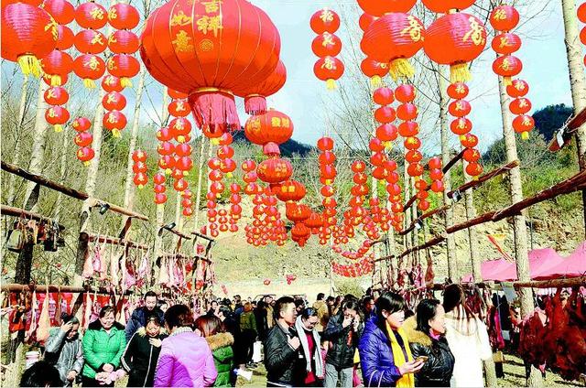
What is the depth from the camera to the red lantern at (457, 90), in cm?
827.3
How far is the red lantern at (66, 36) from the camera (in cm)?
663.3
